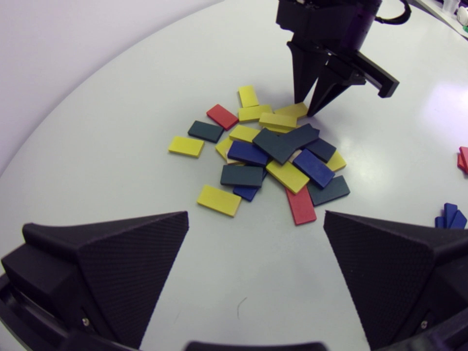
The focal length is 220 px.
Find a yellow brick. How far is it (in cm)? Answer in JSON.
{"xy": [215, 199], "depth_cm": 21.9}
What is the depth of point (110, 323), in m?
0.042
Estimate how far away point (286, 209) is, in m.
0.213
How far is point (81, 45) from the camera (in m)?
0.348
